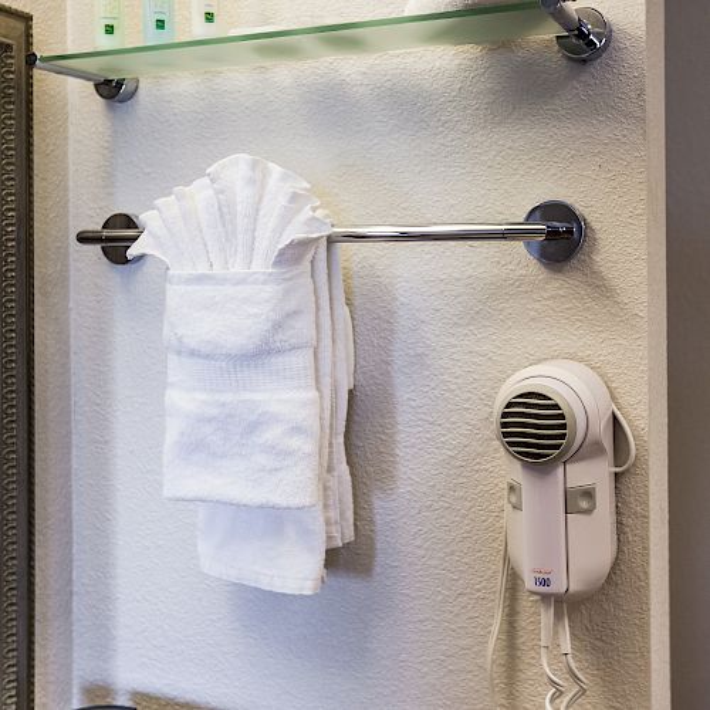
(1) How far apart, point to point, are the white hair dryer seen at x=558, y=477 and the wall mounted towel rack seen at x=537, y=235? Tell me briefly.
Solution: 0.24 m or so.
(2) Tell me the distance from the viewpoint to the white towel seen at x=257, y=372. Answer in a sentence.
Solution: The white towel seen at x=257, y=372 sits about 1.53 m away.
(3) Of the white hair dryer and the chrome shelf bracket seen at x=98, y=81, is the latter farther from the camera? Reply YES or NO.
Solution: YES.
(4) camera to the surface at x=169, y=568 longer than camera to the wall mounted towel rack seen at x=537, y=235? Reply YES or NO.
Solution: YES.
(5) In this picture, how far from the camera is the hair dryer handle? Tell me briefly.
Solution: 1.47 m.
